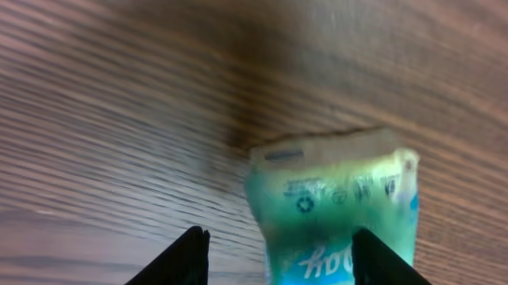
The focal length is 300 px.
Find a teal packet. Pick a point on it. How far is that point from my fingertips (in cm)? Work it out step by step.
Where the fingertips would meet: pixel (287, 243), depth ≈ 9.5 cm
Teal packet: pixel (331, 184), depth ≈ 9.2 cm
Ahead = object depth − fingertip depth = 9.2 − 9.5 = -0.3 cm
Right of the fingertips ≈ 1.3 cm
Down from the fingertips ≈ -1.9 cm
Total distance = √(ahead² + right² + down²) = √((-0.3)² + 1.3² + (-1.9)²) = 2.3 cm
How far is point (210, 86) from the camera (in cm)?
10.2
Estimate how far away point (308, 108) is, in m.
0.108
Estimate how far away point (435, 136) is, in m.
0.116
